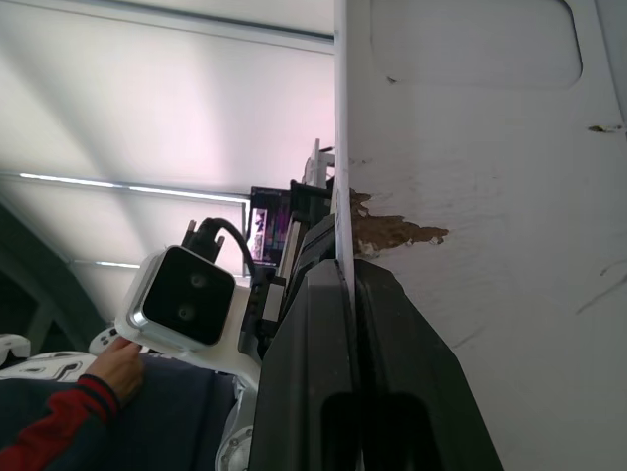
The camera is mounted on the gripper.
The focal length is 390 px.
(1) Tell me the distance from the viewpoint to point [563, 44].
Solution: 6.3 in, roughly.
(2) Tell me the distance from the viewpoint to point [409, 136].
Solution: 5.2 in, roughly.
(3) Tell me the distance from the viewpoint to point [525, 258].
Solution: 4.9 in, roughly.
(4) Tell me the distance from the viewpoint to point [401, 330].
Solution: 2.7 in, roughly.
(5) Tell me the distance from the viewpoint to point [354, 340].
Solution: 2.8 in, roughly.
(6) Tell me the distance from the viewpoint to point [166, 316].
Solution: 7.2 in, roughly.
